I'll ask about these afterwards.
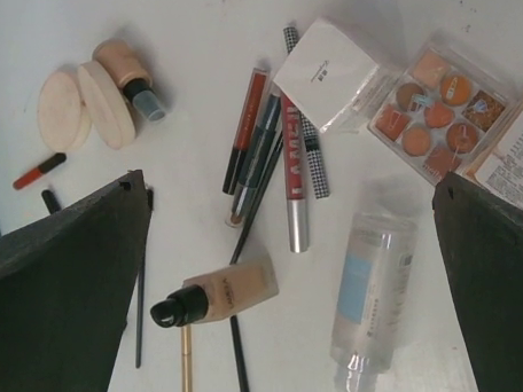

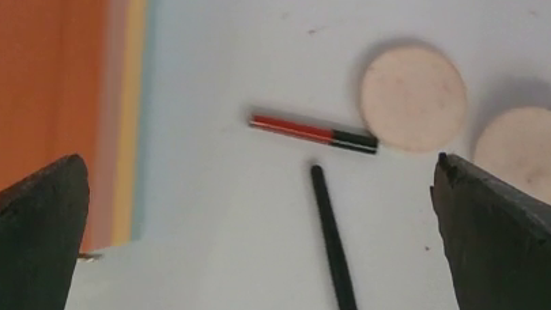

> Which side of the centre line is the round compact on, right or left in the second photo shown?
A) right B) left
A
